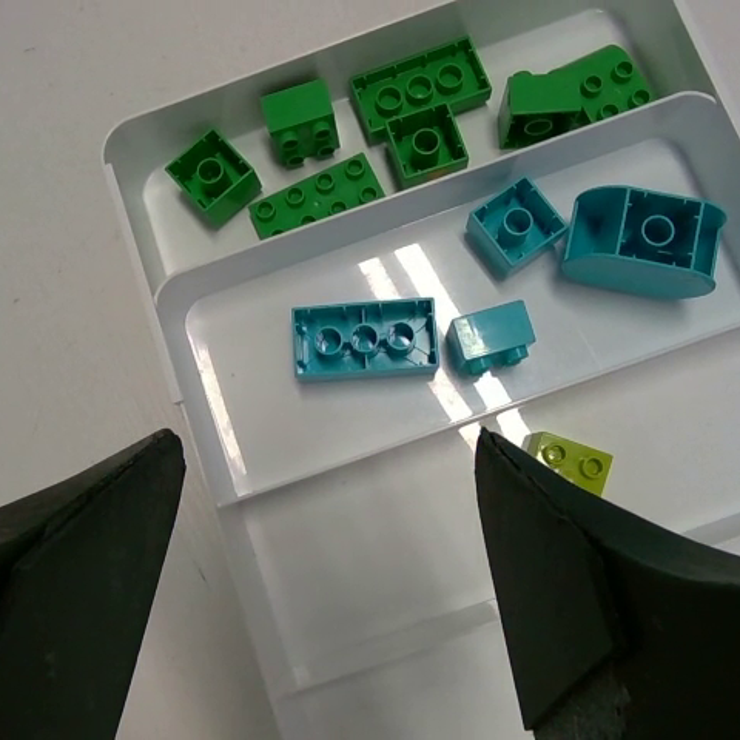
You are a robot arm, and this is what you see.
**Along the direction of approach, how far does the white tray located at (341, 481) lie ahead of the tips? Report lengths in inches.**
Around 2.4 inches.

